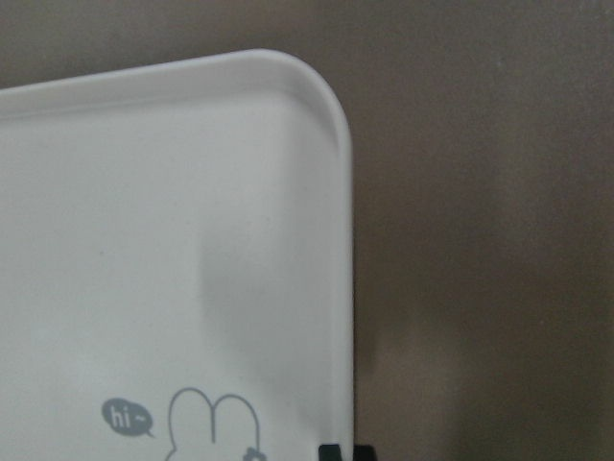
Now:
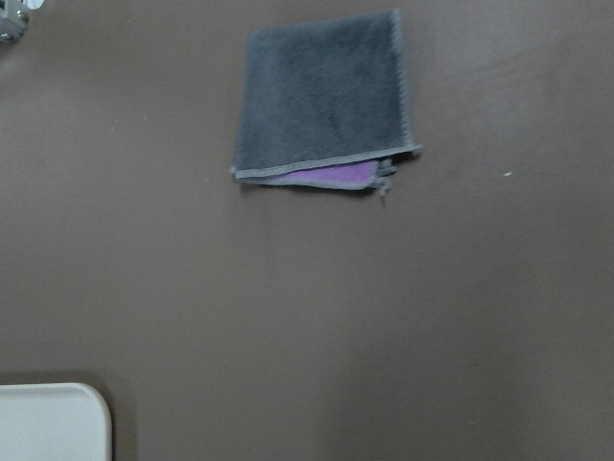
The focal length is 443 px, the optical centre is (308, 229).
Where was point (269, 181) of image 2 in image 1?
out of view
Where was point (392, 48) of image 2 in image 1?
out of view
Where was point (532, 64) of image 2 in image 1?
out of view
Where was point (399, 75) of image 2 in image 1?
out of view
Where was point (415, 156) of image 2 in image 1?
out of view
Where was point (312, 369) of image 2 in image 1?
out of view
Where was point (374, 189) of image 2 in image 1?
out of view
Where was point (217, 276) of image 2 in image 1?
out of view
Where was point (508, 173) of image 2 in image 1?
out of view
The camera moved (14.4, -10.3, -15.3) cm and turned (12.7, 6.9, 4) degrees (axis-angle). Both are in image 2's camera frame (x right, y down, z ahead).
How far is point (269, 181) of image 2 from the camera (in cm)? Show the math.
Match in image 1: out of view, so can't triangulate
Depth by eye ≈ 32.8 cm
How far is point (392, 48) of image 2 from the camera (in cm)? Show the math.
Match in image 1: out of view, so can't triangulate
Depth by eye ≈ 30.4 cm
